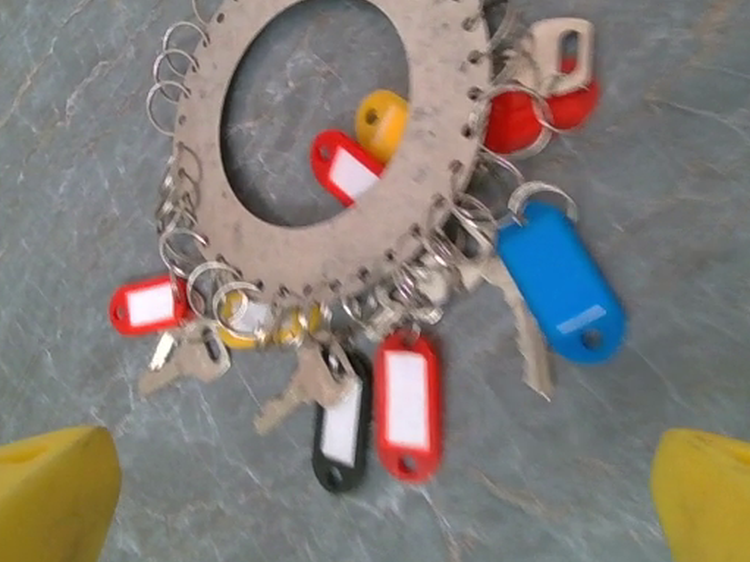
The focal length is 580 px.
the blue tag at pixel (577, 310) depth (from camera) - 0.16 m
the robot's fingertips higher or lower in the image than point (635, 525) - higher
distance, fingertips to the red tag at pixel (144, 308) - 0.18 m
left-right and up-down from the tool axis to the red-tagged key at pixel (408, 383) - right: 0.01 m and down: 0.05 m
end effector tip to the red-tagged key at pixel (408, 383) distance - 0.09 m
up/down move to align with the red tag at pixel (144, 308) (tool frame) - down: 0.06 m
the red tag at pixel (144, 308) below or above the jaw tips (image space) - above
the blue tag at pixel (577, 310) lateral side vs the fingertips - right
